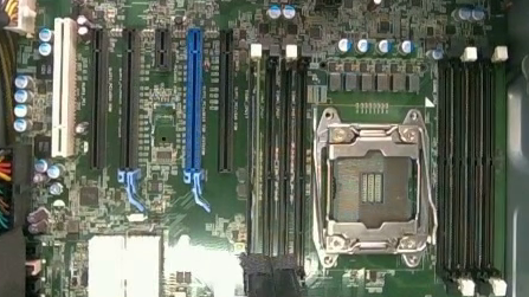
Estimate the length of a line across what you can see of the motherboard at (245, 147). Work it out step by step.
Physical size ~ 30.7 cm
Endpoints: (33, 149), (504, 145)
Size in the image = sqrt((504 - 33)**2 + (149 - 145)**2) = 471 px
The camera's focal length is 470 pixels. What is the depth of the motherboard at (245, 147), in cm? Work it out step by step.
Distance from the camera = focal length * physical size / size in the image = 470 * 30.7 / 471 = 30.6 cm
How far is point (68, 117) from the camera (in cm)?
28.9
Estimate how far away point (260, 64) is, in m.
0.302
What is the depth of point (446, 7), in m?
0.310
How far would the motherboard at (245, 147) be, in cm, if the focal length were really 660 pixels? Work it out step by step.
Distance from the camera = focal length * physical size / size in the image = 660 * 30.7 / 471 = 43.0 cm
